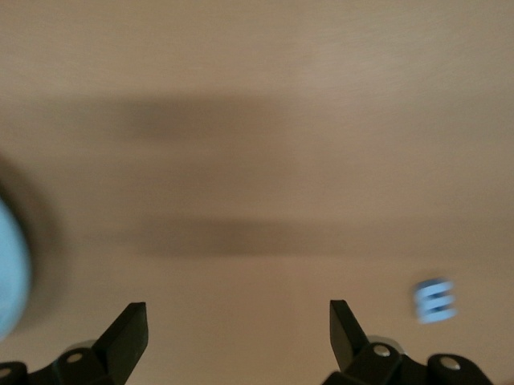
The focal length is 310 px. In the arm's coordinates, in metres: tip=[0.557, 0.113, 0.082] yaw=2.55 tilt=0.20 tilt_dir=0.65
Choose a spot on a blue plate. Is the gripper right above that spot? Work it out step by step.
Blue plate: pixel (14, 258)
Going straight down, the gripper lands at: (250, 236)
Gap right in the image ~ -0.187 m
Gap up in the image ~ -0.014 m
Image right, in the arm's axes = (cos(yaw), sin(yaw)) = (cos(2.55), sin(2.55)) = (-0.830, 0.558)
Image up, in the arm's axes = (-sin(yaw), cos(yaw)) = (-0.558, -0.830)
Move = gap right * image right + gap up * image up = -0.187 * (-0.830, 0.558) + (-0.014) * (-0.558, -0.830) = (0.163, -0.093) m
New position = tip + move = (0.557, 0.113) + (0.163, -0.093) = (0.720, 0.020) m
Length of the move = sqrt(0.163**2 + (-0.093)**2) = 0.188 m
Lined up (within 0.02 m)? 0.188 >= 0.02, so no
